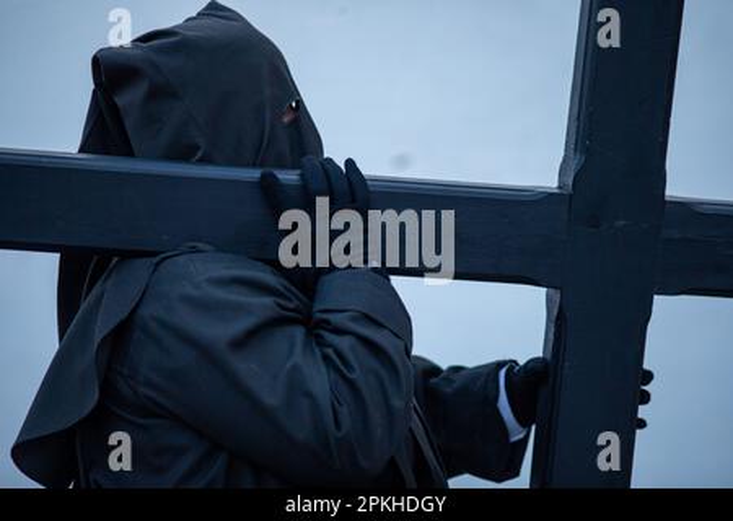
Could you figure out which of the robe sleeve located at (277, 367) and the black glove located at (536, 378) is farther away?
black glove
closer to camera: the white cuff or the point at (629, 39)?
point at (629, 39)
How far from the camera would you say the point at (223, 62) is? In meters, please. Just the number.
1.62
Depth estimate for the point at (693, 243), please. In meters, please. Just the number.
1.52
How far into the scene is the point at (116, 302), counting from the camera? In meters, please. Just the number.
1.46
